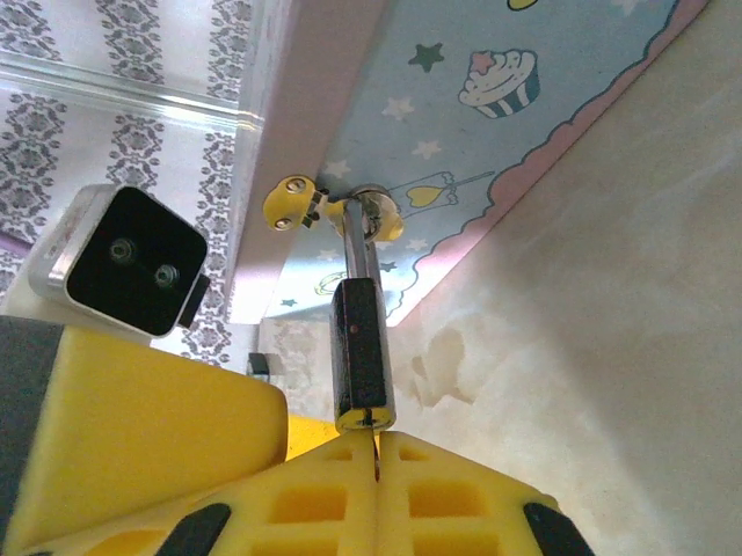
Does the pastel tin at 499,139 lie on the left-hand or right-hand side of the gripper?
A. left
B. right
B
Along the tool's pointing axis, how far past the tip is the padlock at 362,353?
0.8 cm
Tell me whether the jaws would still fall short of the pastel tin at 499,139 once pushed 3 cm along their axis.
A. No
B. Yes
B
